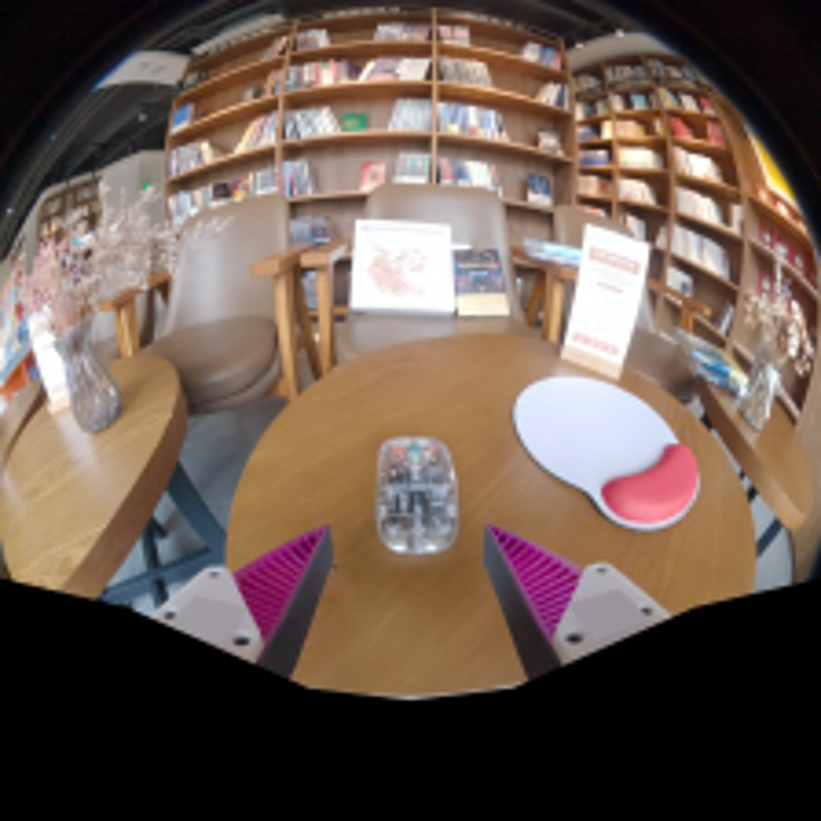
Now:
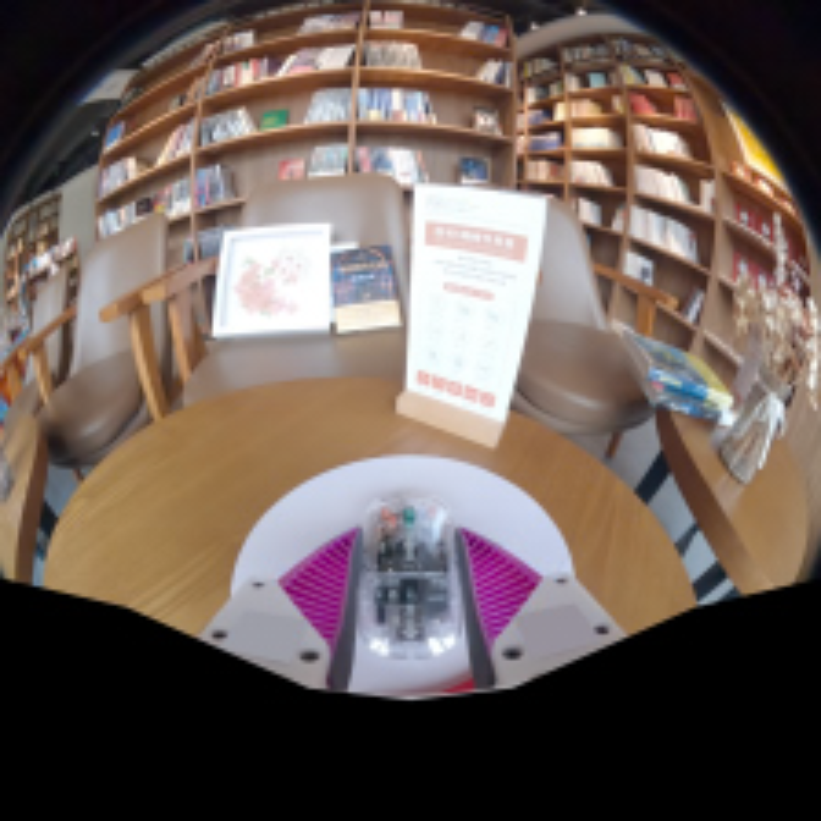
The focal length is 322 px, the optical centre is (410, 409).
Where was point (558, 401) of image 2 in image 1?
hidden
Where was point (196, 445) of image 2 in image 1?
[431, 363]
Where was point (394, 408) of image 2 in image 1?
[558, 354]
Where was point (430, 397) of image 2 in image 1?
[580, 349]
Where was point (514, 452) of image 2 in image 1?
[628, 383]
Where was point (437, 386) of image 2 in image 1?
[585, 342]
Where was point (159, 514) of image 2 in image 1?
[426, 400]
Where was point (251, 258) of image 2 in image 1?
[381, 246]
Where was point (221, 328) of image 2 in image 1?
[358, 301]
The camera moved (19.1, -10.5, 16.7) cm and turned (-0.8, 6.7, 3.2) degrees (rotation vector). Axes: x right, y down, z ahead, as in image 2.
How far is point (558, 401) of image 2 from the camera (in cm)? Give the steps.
Same point in image 1: hidden, so can't triangulate
Estimated depth ≈ 57.7 cm
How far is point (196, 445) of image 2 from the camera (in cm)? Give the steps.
Same point in image 1: (431, 363)
Lens distortion: too large to triangulate
Estimated depth ≈ 27.0 cm
